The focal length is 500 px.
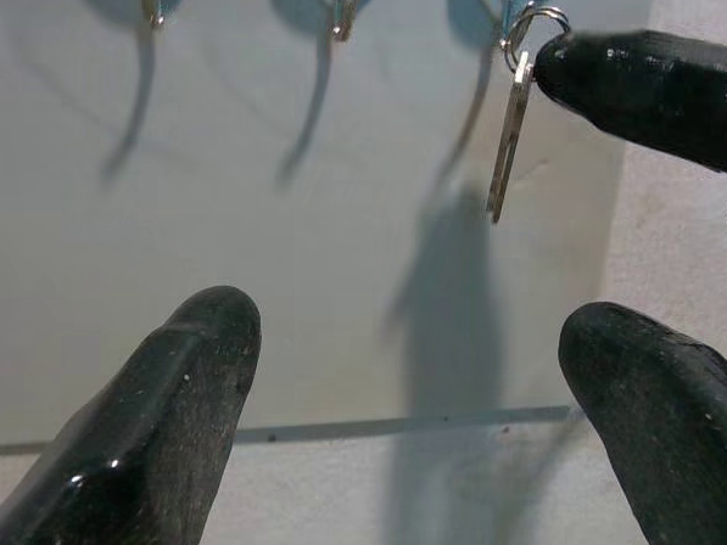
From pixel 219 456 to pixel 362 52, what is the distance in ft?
0.498

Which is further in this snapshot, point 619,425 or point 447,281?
point 447,281

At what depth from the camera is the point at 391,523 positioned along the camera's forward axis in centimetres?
25.8

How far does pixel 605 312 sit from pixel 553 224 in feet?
0.420

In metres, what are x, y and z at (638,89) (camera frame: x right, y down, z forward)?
(0.074, -0.050, 0.132)

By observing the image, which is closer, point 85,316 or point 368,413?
point 85,316

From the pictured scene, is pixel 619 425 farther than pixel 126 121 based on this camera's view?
No

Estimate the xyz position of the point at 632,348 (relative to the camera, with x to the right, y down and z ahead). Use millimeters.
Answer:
(44, 12, 79)

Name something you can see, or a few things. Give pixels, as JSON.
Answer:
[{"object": "silver key", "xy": [509, 136]}]

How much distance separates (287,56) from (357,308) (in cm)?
10.2

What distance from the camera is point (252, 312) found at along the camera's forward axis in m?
0.098

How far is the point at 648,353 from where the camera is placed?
75mm

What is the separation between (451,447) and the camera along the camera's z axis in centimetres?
24.7

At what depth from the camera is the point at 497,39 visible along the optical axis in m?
0.186

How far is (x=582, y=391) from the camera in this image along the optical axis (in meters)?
0.093

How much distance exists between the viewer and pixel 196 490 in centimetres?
7.2

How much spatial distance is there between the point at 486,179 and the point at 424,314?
0.063 m

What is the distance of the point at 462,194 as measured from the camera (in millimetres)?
203
